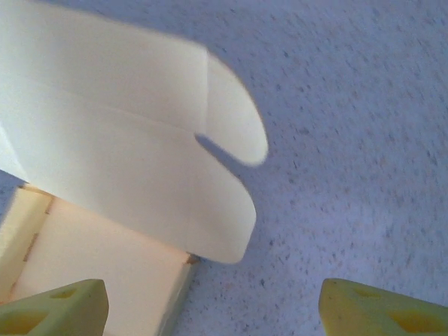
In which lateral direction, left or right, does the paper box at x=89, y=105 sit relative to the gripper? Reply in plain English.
From the hand's current position, the paper box is to the left.
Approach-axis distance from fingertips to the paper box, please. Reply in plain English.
Measured along the approach axis, the fingertips are short of the paper box by 7.9 centimetres.
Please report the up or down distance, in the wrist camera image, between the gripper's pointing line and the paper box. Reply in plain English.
Measured in the wrist cam image, the paper box's vertical distance from the end effector's aim line is 4.3 centimetres up.
